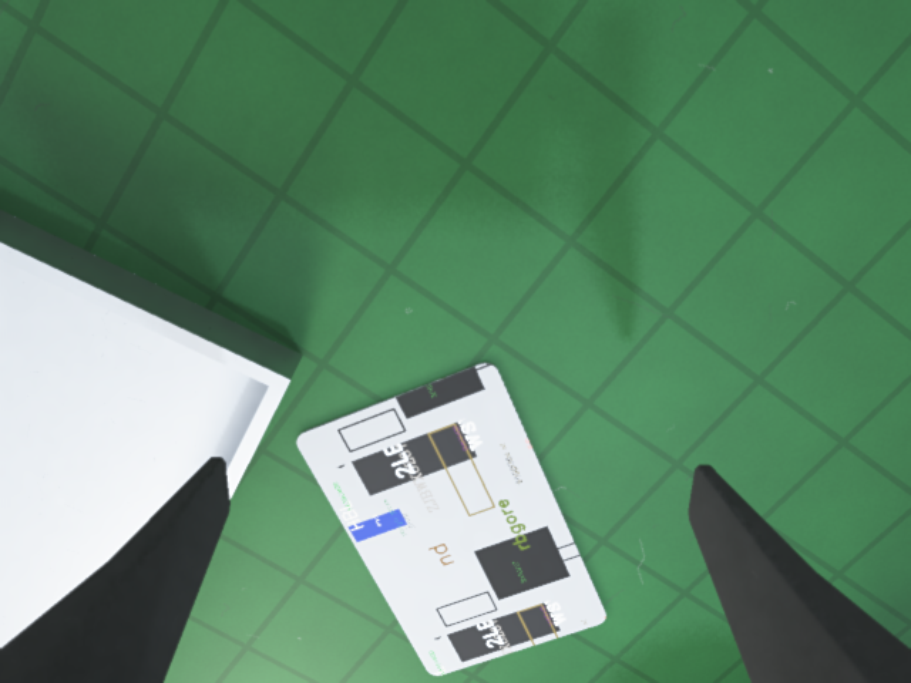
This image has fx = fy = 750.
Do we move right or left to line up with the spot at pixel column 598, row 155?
Right

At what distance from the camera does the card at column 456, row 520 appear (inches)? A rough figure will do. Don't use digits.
Eight inches

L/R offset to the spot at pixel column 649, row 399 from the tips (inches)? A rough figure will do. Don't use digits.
Right by two inches

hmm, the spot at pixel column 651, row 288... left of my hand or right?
Right

